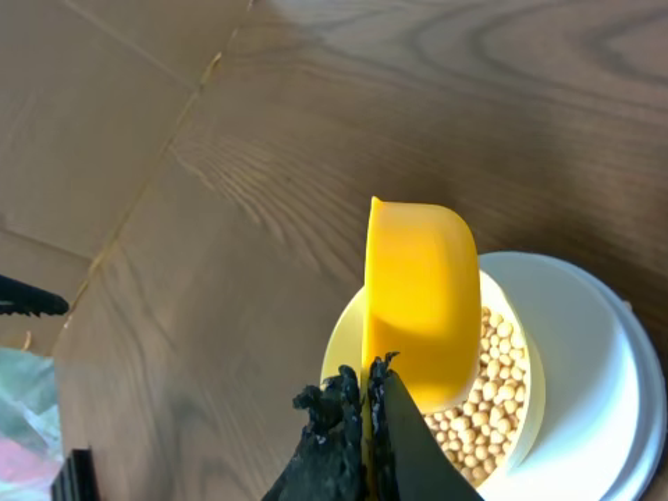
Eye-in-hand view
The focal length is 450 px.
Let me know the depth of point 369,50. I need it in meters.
0.507 m.
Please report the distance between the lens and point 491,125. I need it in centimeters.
34.2 cm.
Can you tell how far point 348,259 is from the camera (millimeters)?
398 mm.
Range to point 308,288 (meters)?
0.421 m.
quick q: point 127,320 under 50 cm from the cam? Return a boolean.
False
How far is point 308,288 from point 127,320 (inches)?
15.8 in.
